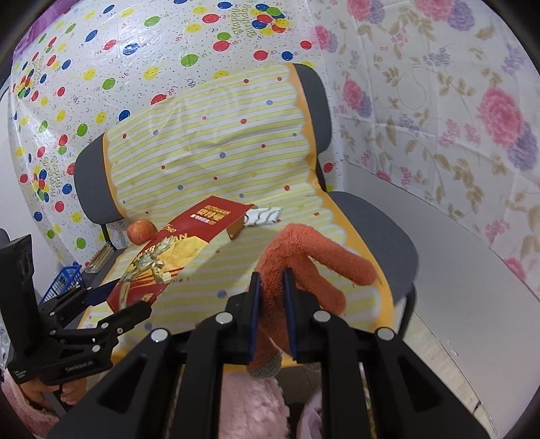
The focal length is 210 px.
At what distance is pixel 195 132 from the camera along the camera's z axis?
1.447ft

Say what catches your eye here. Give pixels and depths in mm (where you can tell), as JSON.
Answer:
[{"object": "orange fuzzy glove", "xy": [304, 263], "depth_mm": 129}, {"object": "small white wrapper", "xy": [263, 215], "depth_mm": 447}, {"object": "blue basket", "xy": [64, 280]}, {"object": "chair", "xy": [377, 230], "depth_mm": 320}]

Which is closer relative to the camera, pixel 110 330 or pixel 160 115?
pixel 110 330

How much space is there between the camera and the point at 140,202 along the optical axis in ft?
1.631

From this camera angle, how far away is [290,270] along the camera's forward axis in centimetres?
11.8

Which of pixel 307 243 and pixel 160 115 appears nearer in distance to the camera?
pixel 307 243

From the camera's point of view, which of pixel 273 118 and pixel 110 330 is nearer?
pixel 110 330

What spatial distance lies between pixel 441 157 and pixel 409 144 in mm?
110

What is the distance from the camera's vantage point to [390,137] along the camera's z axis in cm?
48.5

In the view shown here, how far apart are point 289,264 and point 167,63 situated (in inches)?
26.98

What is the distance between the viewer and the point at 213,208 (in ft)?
0.817

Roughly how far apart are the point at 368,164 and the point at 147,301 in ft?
2.386

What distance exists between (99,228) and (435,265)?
3.738ft

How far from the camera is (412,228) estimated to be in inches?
20.71

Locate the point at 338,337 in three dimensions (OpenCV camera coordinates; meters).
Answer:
(0.025, 0.040, 0.066)

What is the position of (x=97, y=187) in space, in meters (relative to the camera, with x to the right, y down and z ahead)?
(-0.528, -0.126, 0.467)

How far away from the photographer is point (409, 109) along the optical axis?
37.1 centimetres

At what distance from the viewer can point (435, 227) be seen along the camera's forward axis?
429mm
